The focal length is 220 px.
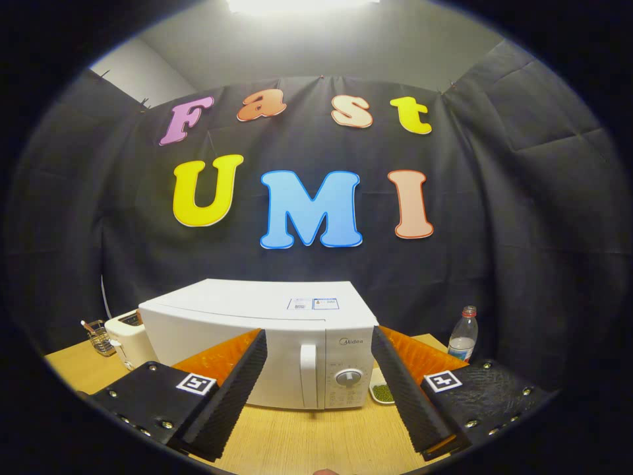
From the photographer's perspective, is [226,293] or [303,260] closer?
[226,293]

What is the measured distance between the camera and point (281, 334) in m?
0.246

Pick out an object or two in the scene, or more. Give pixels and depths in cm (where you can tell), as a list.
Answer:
- wooden table (301, 439)
- white microwave (279, 365): 24.6 cm
- red cap (469, 313): 29.4 cm
- small wire holder (98, 337)
- white toaster (126, 337)
- round dial (348, 378): 24.0 cm

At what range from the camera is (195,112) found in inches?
29.61

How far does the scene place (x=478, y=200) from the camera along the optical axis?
0.632m

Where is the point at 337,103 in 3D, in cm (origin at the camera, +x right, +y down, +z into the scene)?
(8.8, -66.4, 76.1)

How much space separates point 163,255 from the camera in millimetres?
683

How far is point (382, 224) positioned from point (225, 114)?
2.850 ft

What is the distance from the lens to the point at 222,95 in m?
0.772

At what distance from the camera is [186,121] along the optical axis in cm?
74.7

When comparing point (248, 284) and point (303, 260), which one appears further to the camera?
point (303, 260)

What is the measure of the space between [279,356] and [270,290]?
7.18 inches

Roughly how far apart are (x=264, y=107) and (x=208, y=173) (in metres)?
0.417

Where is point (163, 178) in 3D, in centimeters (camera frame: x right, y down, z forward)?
(-64.2, -29.2, 70.8)

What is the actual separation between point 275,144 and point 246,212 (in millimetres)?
317

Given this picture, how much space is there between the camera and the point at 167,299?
317mm

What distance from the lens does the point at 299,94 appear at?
76.1cm

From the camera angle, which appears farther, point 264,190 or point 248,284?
point 264,190
